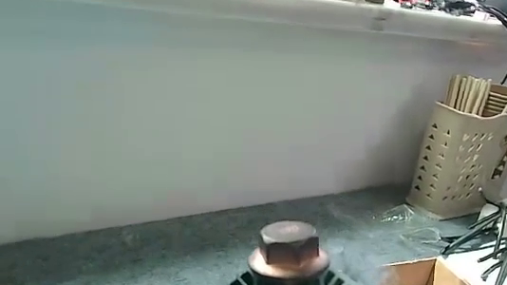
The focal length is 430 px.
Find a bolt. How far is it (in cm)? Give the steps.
Position in the image: (288, 242)
Opposite edges: (259, 243), (318, 243)
Size in the image = 318 − 259 = 59 px
Physical size ≈ 1.5 cm
Depth = focal length × physical size ÷ size in the image = 430 × 1.5 ÷ 59 = 10.9 cm
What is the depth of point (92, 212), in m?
0.469
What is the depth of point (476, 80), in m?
0.579
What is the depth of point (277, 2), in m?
0.425
